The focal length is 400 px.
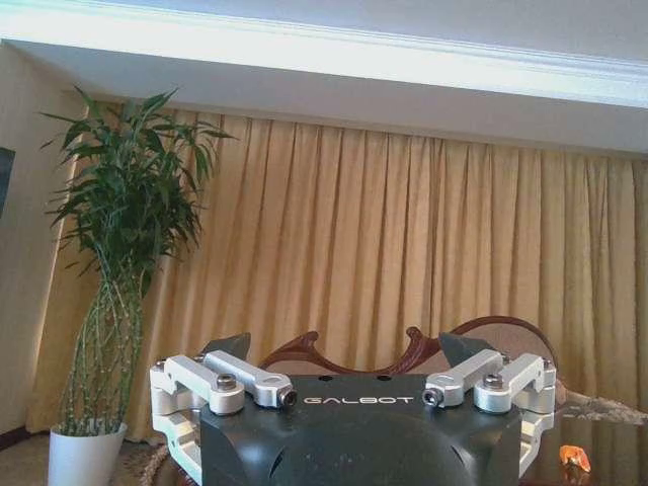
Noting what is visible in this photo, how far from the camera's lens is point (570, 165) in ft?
9.723

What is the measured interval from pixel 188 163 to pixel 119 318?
123.2 cm

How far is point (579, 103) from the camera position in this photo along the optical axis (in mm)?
2163

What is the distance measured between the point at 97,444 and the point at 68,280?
1256mm

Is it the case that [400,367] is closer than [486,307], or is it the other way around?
[400,367]

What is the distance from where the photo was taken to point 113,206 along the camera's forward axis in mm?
1943

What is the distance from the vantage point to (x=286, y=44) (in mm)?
2136

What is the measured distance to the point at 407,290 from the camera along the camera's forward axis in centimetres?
270.8

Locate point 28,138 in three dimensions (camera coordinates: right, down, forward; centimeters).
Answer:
(-176.8, -65.6, 236.1)

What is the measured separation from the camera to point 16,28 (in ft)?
6.941

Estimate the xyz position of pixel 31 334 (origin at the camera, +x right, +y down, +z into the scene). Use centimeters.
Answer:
(-187.4, 55.2, 252.8)

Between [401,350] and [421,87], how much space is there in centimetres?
162.3

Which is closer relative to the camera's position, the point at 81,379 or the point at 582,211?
the point at 81,379

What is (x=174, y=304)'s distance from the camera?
8.826 ft

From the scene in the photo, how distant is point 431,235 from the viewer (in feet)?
9.255

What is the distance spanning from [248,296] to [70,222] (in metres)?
1.271

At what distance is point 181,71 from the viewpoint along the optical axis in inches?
89.17

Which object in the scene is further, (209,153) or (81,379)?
(209,153)

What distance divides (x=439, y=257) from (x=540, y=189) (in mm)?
925

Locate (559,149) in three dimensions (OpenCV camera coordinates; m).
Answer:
(1.715, -0.725, 2.909)

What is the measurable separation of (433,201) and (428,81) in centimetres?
95.1
